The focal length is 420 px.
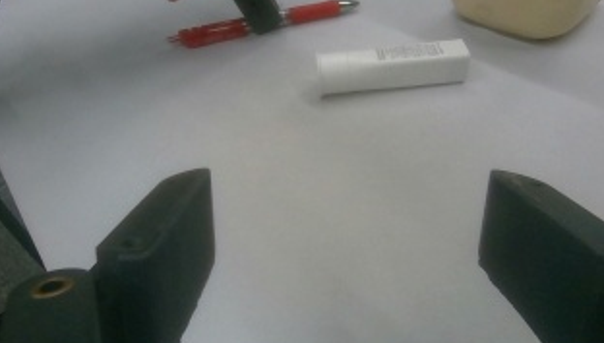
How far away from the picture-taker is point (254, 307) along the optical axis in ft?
0.569

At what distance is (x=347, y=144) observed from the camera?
0.751ft

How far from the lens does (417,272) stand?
0.175 m

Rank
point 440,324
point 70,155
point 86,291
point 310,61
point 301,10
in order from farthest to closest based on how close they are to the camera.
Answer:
point 301,10
point 310,61
point 70,155
point 440,324
point 86,291

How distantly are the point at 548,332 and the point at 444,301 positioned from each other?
90 mm

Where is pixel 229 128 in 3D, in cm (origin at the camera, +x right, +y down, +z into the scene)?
(-4.3, -2.5, 25.0)

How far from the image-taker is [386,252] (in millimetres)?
182

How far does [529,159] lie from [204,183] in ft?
0.579

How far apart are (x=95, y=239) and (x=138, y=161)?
0.171 feet

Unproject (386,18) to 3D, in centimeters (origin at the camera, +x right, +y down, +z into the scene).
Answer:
(6.3, -11.5, 31.2)

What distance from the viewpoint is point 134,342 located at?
0.069 meters

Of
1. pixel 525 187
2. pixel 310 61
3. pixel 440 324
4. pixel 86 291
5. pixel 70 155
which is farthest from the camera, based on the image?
pixel 310 61

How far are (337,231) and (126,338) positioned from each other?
13.1 cm

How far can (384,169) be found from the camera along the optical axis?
214mm

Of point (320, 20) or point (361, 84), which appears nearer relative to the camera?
point (361, 84)

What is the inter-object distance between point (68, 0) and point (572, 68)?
1.398 ft

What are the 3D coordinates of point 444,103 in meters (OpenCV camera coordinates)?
(0.082, -0.039, 0.241)

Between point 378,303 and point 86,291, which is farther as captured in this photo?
point 378,303

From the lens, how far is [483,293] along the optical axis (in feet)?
0.541

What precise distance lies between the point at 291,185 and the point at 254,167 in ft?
0.081

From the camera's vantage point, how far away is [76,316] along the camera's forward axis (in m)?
0.058

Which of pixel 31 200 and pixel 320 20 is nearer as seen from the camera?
pixel 31 200

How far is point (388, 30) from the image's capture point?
30.1 cm
